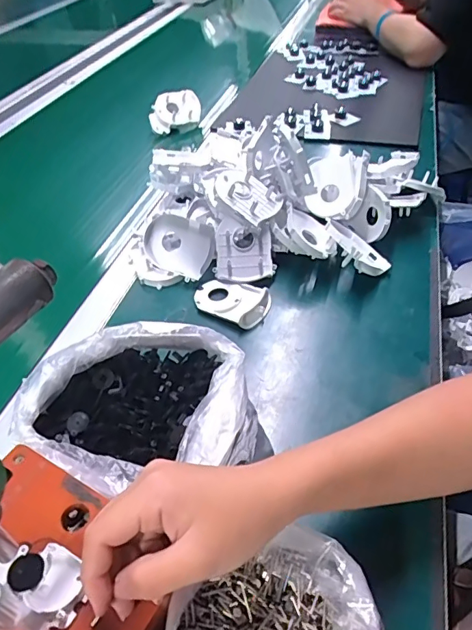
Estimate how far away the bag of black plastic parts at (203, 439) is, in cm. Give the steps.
Endpoints: (13, 437), (245, 379)
Actual size ≈ 20.4 cm
Apparent size = sqrt((245 - 13)^2 + (437 - 379)^2) = 239 px
Focal length ≈ 480 px
Depth = focal length * actual size / apparent size = 480 * 20.4 / 239 = 41.0 cm
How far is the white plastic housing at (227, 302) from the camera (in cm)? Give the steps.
Endpoints: (193, 296), (268, 311)
Actual size ≈ 8.6 cm
Apparent size = sqrt((268 - 193)^2 + (311 - 296)^2) = 76 px
Depth = focal length * actual size / apparent size = 480 * 8.6 / 76 = 54.3 cm
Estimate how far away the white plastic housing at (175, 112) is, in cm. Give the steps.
Endpoints: (149, 113), (201, 113)
Actual size ≈ 9.5 cm
Apparent size = 201 - 149 = 52 px
Depth = focal length * actual size / apparent size = 480 * 9.5 / 52 = 87.7 cm
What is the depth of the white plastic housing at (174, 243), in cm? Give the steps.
Endpoints: (144, 235), (213, 258)
Actual size ≈ 8.7 cm
Apparent size = sqrt((213 - 144)^2 + (258 - 235)^2) = 73 px
Depth = focal length * actual size / apparent size = 480 * 8.7 / 73 = 57.2 cm
